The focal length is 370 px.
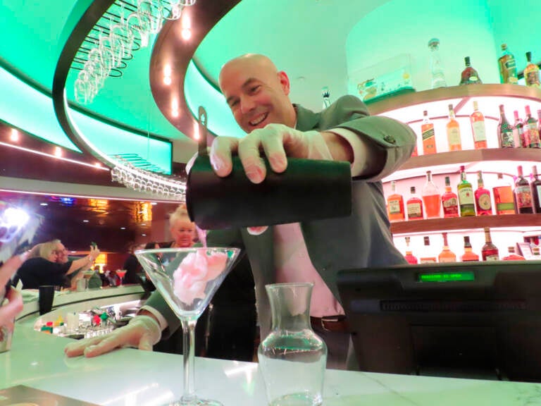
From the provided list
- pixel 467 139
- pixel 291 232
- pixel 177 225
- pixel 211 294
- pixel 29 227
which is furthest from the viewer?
pixel 177 225

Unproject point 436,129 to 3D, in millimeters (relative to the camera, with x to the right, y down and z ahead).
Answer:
(993, -441, 2242)

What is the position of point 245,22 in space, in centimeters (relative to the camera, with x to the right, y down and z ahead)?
(-20, -143, 296)

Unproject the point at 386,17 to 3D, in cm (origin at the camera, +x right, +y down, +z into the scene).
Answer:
(74, -118, 239)

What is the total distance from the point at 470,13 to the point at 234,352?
8.19ft

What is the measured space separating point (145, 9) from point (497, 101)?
199 cm

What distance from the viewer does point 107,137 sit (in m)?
4.84

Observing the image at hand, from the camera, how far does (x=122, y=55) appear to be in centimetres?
239

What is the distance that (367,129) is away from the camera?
689mm

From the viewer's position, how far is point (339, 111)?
103 cm

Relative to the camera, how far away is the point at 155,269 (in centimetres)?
55

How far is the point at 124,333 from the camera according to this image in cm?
90

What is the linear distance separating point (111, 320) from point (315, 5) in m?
2.78

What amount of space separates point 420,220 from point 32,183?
5.43m

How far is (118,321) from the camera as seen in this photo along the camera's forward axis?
9.37ft

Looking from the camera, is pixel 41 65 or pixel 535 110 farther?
pixel 41 65

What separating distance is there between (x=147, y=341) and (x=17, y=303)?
0.33 m

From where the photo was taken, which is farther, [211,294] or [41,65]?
[41,65]

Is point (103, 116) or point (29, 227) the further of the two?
point (103, 116)

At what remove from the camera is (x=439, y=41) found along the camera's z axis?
7.48 ft

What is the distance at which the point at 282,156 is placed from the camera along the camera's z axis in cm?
51

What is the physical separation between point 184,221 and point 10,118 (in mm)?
2243

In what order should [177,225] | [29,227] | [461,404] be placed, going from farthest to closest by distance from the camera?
[177,225] > [29,227] > [461,404]
